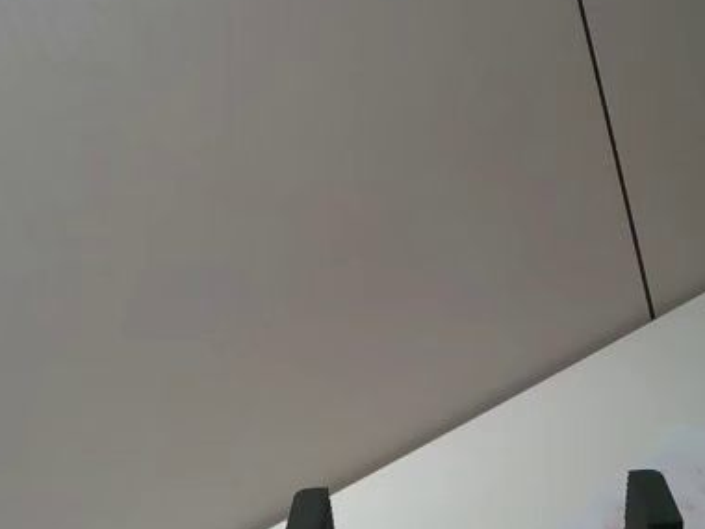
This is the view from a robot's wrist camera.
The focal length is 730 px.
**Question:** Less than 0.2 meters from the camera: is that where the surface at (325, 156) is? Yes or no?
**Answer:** no

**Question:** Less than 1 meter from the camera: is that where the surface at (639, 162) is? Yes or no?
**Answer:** yes

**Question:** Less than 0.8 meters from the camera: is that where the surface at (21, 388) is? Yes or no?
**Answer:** yes

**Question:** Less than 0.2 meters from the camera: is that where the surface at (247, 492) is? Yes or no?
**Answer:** no

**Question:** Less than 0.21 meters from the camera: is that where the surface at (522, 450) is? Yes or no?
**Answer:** no

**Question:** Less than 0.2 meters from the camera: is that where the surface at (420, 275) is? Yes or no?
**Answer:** no

